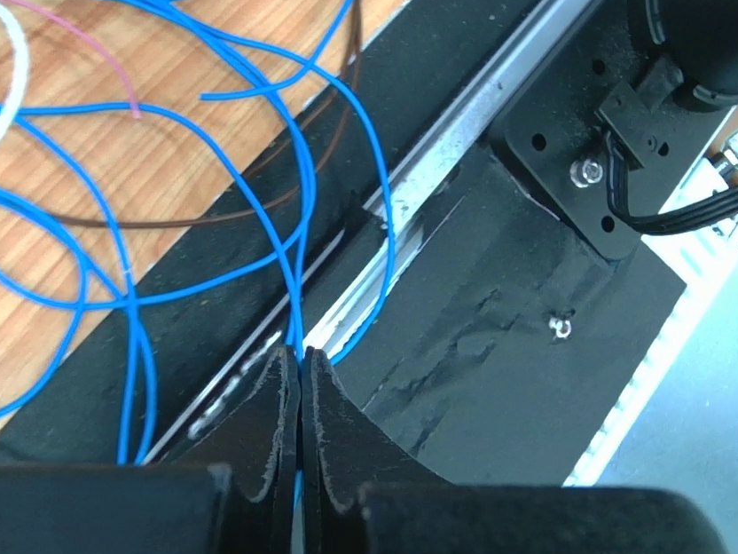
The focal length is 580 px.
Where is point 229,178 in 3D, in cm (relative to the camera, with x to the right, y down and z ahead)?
(-4.3, -3.0, 17.2)

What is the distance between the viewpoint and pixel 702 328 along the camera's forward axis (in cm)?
24.8

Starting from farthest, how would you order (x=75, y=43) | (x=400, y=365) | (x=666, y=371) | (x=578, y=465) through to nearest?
(x=666, y=371)
(x=578, y=465)
(x=400, y=365)
(x=75, y=43)

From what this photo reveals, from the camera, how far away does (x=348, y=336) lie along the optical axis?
18.4 cm

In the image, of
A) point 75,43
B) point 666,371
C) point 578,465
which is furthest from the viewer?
point 666,371

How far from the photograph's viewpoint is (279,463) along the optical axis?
77mm

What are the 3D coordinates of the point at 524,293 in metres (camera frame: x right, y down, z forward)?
(0.054, 0.006, 0.210)

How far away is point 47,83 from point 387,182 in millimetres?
105

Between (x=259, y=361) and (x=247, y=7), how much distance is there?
0.359 feet

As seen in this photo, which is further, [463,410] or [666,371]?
[666,371]

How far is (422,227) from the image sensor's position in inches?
7.79

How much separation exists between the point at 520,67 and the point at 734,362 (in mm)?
152

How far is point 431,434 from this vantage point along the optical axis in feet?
0.631

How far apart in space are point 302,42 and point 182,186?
62 mm

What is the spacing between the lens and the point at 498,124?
206 mm

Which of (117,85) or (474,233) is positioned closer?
(117,85)

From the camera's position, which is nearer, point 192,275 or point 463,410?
point 192,275

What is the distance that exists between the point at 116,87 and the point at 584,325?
178 mm

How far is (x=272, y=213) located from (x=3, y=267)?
79 millimetres

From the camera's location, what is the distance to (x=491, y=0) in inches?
8.54

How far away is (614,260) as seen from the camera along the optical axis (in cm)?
22.3

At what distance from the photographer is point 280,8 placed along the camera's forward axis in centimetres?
18.2

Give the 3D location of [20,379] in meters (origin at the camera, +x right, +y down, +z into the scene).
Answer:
(-0.095, 0.028, 0.146)
